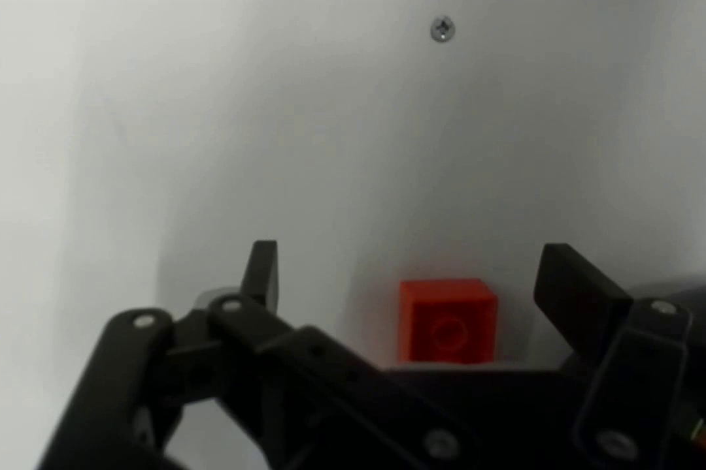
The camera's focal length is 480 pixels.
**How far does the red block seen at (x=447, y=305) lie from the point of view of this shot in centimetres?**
17 cm, roughly.

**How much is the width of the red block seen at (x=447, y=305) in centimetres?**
I'd estimate 3 cm.

